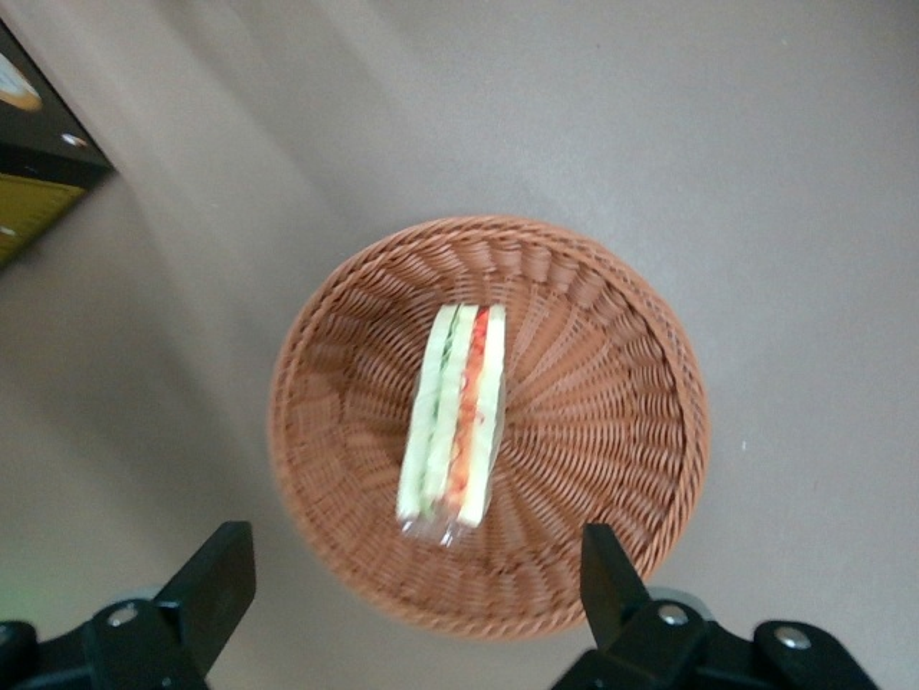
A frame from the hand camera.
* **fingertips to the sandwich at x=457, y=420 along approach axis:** 0.165 m
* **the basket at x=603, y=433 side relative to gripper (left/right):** right
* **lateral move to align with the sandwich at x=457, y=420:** right 0.009 m
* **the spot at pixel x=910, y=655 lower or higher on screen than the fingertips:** lower
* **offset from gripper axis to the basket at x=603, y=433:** right 0.115 m / down 0.045 m
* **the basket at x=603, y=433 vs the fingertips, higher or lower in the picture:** higher
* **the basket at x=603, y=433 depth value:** 0.401 m
